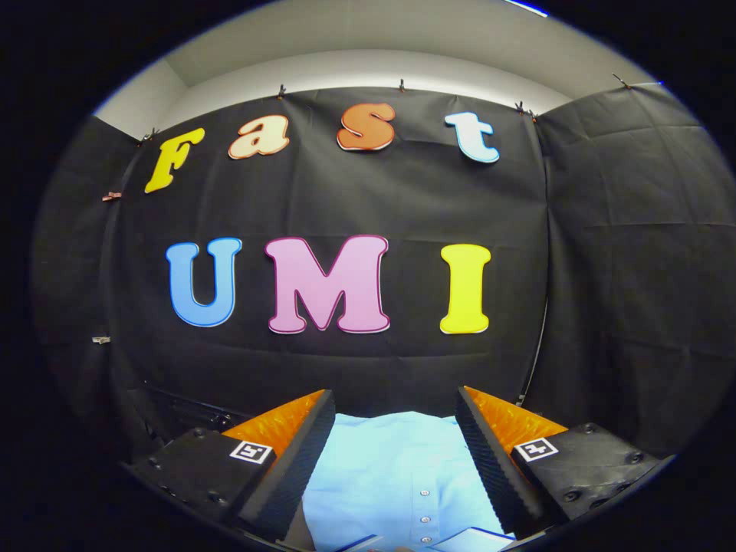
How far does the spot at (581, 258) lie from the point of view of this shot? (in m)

From where the picture was taken, the spot at (581, 258) is about 0.596m away.

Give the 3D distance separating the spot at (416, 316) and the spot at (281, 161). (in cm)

The distance from the spot at (416, 316) to the spot at (281, 161) is 70.6cm.

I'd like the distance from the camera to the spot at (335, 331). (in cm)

The spot at (335, 331) sits 67.8cm from the camera.

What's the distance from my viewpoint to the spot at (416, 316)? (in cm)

The z-distance from the camera to the spot at (416, 316) is 68.6cm.

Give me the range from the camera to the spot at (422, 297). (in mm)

The depth of the spot at (422, 297) is 691mm.

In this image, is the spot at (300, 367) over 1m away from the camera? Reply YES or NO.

NO.

